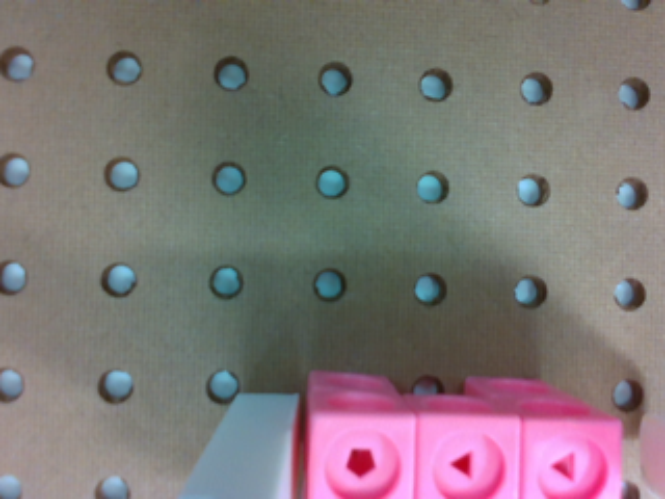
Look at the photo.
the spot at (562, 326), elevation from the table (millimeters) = 0
